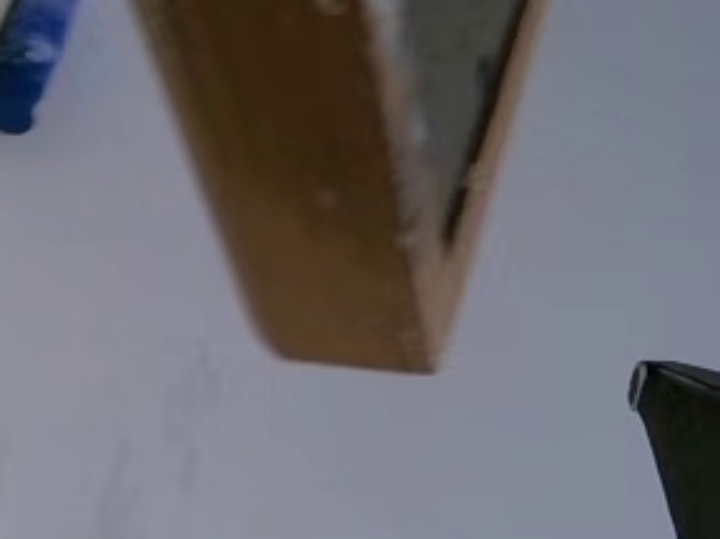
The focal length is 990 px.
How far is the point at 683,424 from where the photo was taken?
3.94 inches

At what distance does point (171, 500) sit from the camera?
0.54 metres

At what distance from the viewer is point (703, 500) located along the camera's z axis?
96mm

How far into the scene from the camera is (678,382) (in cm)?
10.3
